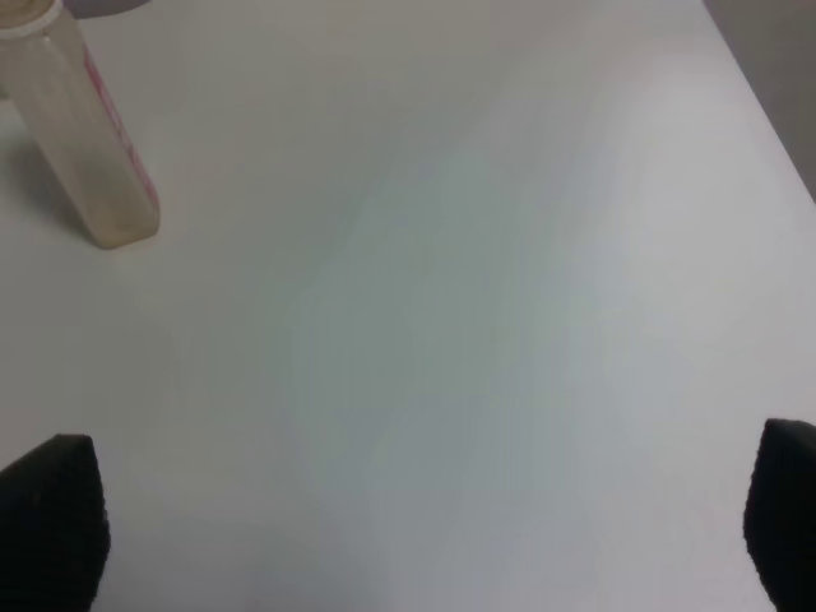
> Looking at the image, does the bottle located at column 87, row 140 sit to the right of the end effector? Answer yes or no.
No
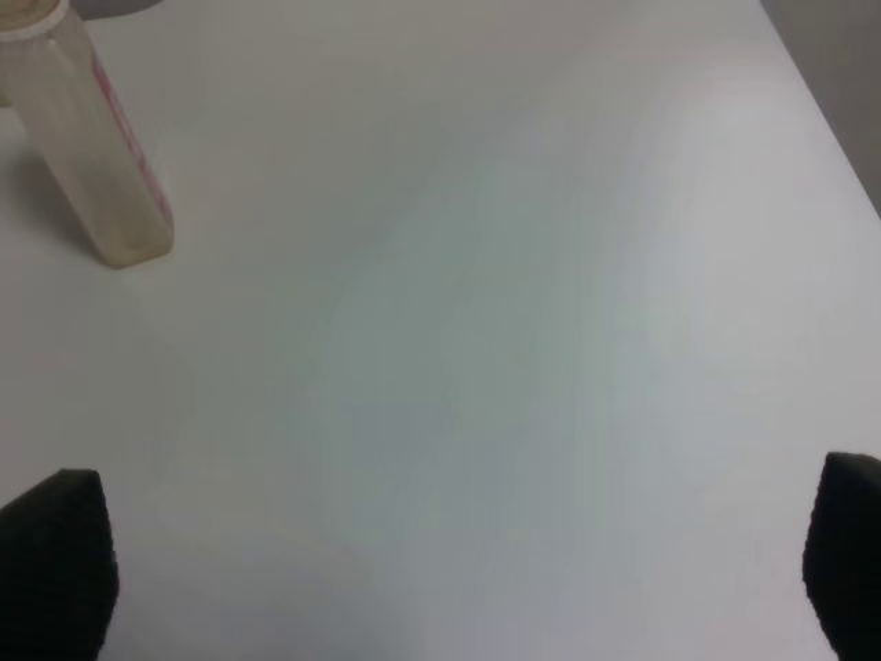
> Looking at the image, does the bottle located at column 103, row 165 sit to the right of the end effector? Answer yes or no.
No
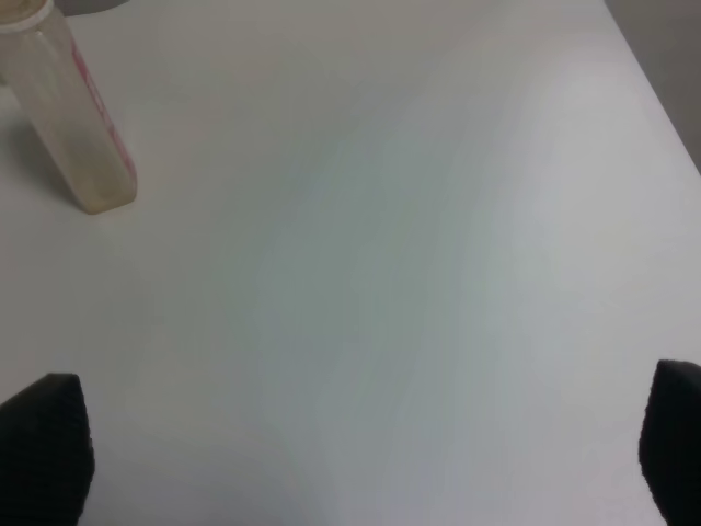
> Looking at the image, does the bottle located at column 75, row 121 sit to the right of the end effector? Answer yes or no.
No
